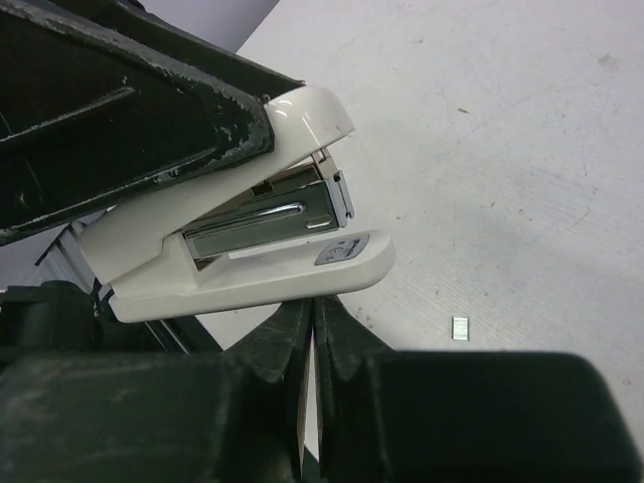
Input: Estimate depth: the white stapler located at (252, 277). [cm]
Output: 12.3
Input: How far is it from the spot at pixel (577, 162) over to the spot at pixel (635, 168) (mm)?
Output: 40
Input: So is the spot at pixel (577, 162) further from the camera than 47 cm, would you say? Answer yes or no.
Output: no
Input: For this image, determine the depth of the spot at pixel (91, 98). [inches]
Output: 3.9
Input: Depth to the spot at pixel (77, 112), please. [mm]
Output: 100
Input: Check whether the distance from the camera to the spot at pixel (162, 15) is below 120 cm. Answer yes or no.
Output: yes
